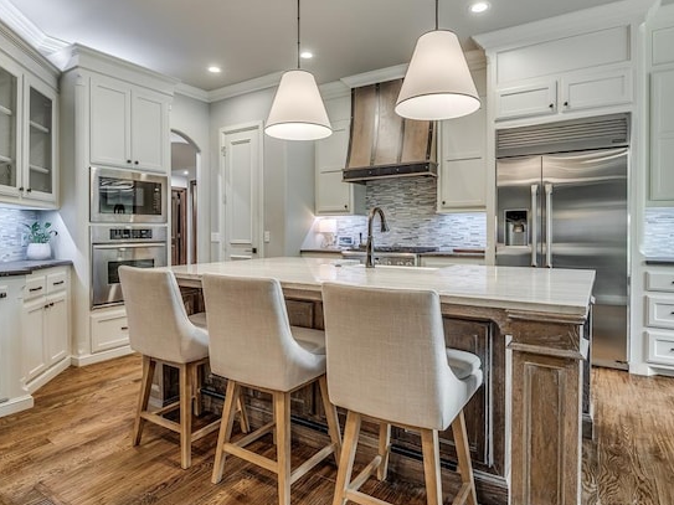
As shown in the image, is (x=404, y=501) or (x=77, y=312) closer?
(x=404, y=501)

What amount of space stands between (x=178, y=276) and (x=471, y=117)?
3.15 meters

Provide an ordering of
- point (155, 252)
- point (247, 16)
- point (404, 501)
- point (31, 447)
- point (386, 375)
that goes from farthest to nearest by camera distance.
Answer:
point (155, 252) > point (247, 16) > point (31, 447) > point (404, 501) > point (386, 375)

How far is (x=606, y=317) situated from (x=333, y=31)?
325cm

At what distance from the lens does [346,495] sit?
1.55 metres

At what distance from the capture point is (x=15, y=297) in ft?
8.83

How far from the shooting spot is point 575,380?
1.35m

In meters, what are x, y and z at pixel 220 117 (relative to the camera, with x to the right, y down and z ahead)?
(-1.43, -1.66, 5.15)

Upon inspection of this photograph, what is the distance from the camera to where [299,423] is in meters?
2.23

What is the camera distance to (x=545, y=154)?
11.5 ft

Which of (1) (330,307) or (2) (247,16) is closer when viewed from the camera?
(1) (330,307)

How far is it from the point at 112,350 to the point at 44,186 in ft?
4.96

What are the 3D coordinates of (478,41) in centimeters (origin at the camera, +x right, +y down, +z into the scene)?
(126, -188, 369)

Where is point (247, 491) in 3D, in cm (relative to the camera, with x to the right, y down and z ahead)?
(-38, 103, 187)

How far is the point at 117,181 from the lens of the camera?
3805 mm

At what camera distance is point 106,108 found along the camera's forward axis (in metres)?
3.69

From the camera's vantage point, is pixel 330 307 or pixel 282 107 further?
pixel 282 107

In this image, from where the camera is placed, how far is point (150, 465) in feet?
6.84

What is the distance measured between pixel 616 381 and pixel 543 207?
56.0 inches

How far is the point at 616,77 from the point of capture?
3.25 metres

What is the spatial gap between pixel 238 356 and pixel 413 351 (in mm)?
770

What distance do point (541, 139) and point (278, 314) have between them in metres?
2.97

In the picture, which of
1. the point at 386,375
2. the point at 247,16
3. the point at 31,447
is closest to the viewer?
the point at 386,375
